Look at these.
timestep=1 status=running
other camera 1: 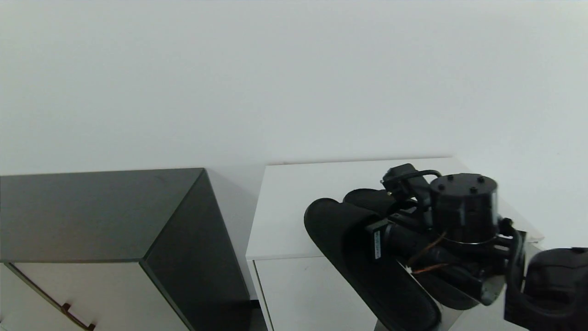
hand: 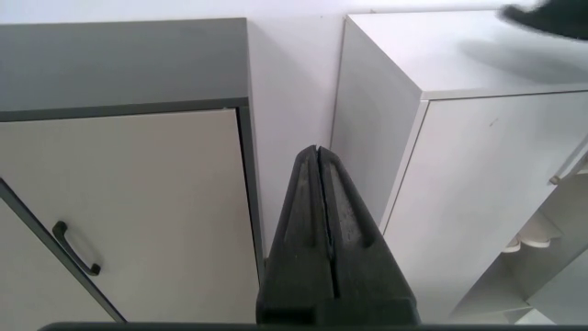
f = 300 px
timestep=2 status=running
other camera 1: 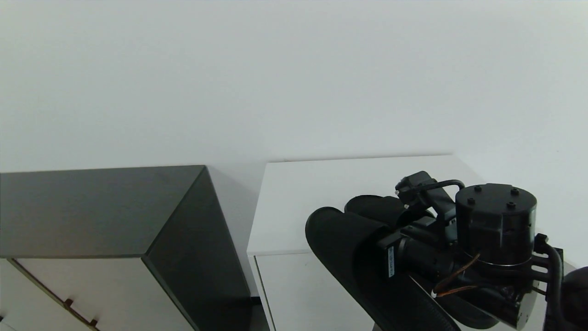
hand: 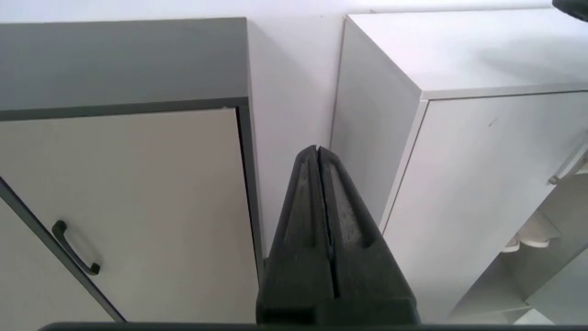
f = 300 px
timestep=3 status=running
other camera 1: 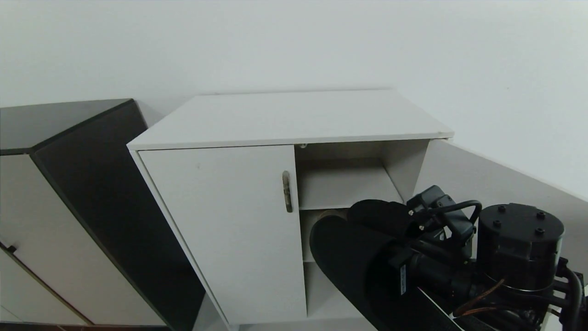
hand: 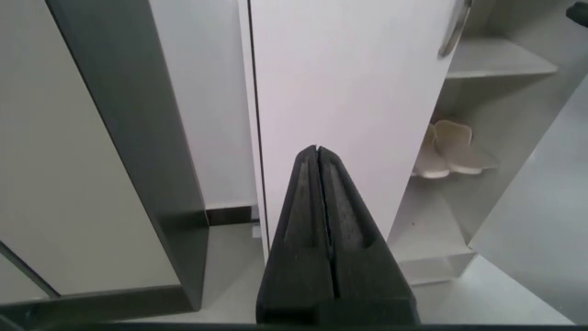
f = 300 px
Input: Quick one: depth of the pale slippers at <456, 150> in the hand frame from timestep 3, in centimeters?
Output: ~62.2 centimetres
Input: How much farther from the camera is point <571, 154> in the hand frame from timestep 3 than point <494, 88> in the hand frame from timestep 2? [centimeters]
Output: 19.2 centimetres
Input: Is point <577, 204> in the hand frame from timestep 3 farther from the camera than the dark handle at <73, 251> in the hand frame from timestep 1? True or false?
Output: true
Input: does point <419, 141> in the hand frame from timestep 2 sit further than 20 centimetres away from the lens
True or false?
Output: true
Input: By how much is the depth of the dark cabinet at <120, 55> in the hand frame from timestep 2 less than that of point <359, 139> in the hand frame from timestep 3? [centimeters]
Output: 8.4 centimetres
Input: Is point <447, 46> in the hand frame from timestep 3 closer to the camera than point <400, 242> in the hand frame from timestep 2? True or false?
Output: true
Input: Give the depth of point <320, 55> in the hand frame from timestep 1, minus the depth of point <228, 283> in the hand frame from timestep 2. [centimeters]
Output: 7.3 centimetres
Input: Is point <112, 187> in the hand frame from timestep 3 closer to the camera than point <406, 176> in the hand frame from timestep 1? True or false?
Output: false
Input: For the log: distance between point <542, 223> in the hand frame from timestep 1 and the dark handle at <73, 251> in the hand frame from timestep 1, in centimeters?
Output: ~89.5 centimetres
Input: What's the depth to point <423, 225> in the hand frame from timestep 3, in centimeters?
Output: ~75.4 centimetres
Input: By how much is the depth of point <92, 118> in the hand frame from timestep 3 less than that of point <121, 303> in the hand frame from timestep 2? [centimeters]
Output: 12.7 centimetres
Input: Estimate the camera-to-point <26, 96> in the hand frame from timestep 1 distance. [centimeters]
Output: ~27.3 centimetres
